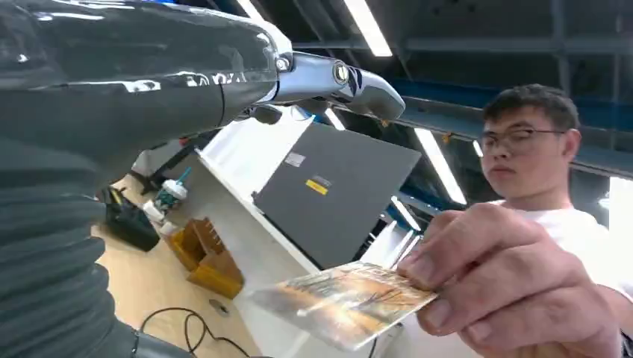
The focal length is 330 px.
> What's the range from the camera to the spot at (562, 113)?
Around 542 mm.
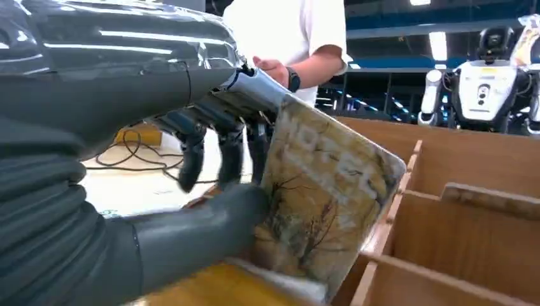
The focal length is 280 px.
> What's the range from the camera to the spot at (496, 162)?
Around 196 mm.
